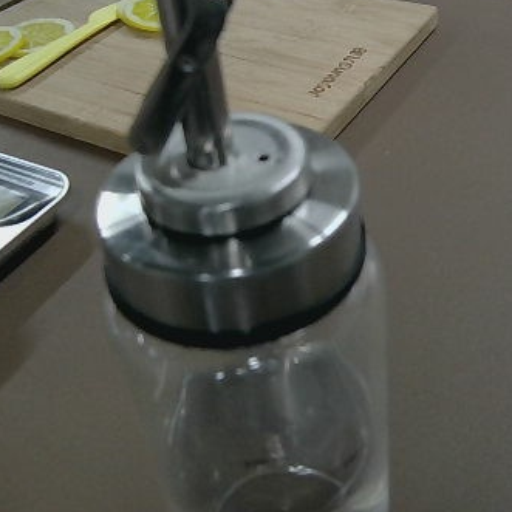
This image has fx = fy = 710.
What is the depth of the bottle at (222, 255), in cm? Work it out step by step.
Real size ~ 5.8 cm
Edges: (105, 267), (368, 241)
Apparent size = sqrt((368 - 105)**2 + (267 - 241)**2) = 264 px
Depth = focal length * real size / apparent size = 710 * 5.8 / 264 = 15.6 cm
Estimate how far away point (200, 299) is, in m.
0.144
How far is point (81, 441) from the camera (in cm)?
28.3
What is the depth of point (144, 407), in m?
0.169
